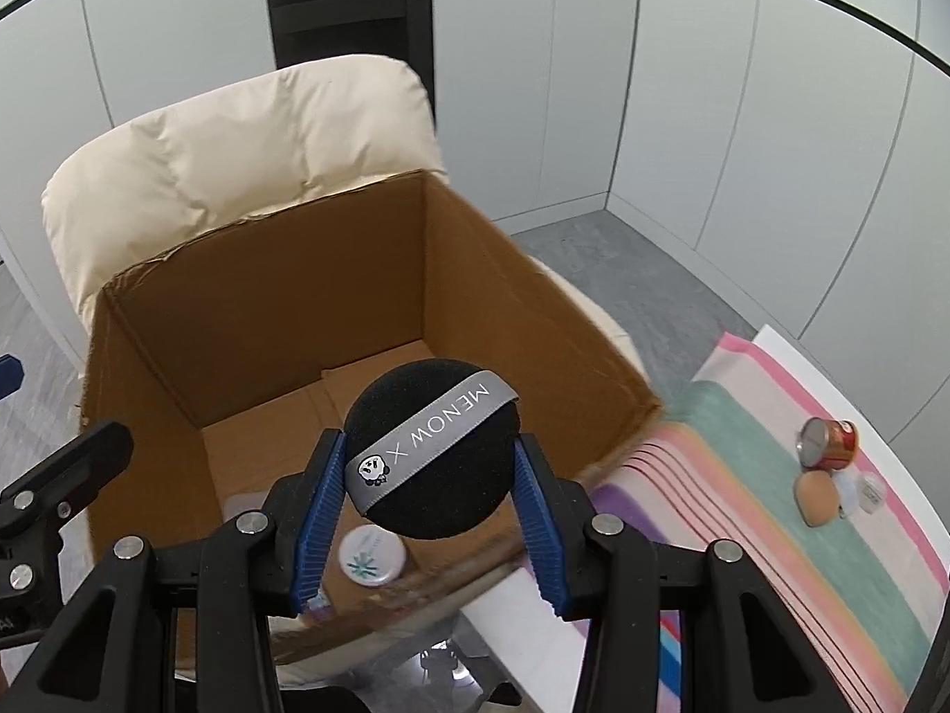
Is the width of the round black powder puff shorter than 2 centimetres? No
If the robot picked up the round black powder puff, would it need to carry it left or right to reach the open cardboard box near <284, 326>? left
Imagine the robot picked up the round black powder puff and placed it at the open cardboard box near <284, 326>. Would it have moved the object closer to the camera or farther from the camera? farther
